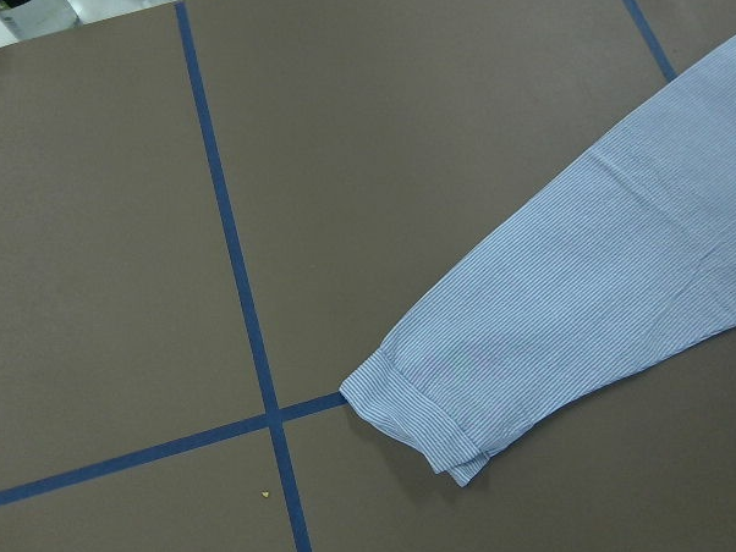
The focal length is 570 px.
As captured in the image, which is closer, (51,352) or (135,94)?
(51,352)

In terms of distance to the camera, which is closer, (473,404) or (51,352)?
(473,404)

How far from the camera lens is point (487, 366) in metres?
0.421

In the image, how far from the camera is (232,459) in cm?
41.3

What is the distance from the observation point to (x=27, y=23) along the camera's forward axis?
0.594 m

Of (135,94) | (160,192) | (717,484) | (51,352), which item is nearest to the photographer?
(717,484)

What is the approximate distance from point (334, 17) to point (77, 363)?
37.3cm

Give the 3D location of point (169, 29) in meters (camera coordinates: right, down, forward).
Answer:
(-0.184, -0.229, 0.534)

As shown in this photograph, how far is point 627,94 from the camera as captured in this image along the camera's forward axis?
492 millimetres

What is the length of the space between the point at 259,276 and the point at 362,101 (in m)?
0.179

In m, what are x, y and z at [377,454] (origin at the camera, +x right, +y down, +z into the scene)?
(0.007, 0.130, 0.411)

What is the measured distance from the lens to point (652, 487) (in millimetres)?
394

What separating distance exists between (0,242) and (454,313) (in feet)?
1.236

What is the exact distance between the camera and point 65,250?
0.470 m

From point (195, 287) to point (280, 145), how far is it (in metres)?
0.141

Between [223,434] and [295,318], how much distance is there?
10.1 cm

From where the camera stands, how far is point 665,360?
0.422 meters

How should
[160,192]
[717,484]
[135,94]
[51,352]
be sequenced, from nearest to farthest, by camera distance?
[717,484]
[51,352]
[160,192]
[135,94]

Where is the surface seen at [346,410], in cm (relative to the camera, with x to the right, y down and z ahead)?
(-1.6, 10.0, 42.1)

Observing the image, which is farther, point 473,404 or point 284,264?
point 284,264

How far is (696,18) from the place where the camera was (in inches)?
20.23

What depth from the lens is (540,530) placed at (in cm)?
38.9

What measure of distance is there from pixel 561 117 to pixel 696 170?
0.118 m
